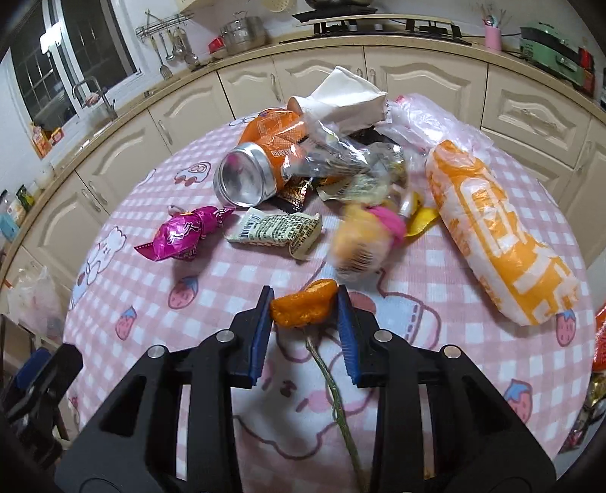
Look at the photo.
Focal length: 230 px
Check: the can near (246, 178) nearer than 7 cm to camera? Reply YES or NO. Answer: NO
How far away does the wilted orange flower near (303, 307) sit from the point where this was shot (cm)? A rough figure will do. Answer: That's 11 cm.
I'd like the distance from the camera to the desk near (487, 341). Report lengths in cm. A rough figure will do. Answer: 9 cm, roughly.
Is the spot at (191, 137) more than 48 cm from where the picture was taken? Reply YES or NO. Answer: YES
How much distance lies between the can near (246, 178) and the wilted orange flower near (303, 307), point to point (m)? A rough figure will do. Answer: Roughly 0.11 m.
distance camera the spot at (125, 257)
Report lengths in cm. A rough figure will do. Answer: That's 20 cm.
